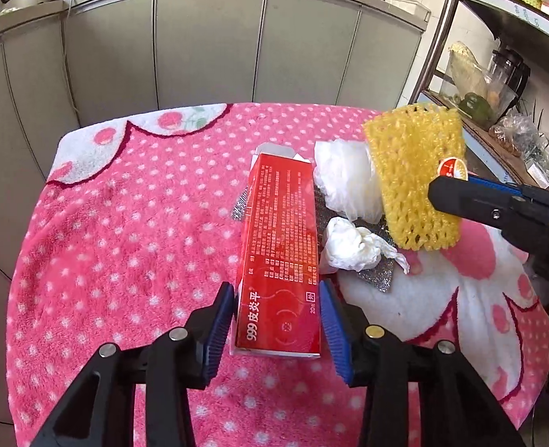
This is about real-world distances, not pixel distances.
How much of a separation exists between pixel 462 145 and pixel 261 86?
0.976m

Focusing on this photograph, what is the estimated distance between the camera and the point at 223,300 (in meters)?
0.104

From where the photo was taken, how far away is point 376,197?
154 millimetres

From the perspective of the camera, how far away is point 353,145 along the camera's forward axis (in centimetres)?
15.2

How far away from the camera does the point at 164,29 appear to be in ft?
1.983

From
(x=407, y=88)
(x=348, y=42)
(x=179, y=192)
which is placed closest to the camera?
(x=179, y=192)

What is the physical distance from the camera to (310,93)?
0.980 metres

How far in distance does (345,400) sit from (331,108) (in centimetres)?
33.6

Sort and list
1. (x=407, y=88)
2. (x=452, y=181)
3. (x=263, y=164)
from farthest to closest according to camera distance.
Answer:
1. (x=407, y=88)
2. (x=263, y=164)
3. (x=452, y=181)

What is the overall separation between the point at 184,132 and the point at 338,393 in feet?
0.881

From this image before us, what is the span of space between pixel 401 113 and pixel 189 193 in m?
0.164

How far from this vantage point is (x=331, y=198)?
0.155 meters

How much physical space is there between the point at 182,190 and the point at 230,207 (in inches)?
1.78

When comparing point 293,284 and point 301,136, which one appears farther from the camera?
point 301,136

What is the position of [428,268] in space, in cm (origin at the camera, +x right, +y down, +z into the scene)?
(13.2, 3.8, 17.9)

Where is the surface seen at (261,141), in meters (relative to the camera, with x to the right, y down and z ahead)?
(-0.014, -0.088, 0.254)

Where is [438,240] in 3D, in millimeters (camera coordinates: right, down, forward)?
(90, 9, 115)

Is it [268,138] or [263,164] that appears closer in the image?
[263,164]

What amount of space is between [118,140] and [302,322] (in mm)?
255

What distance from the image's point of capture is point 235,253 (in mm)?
165

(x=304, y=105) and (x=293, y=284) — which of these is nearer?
(x=293, y=284)

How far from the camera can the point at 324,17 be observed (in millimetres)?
696

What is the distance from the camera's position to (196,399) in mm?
102
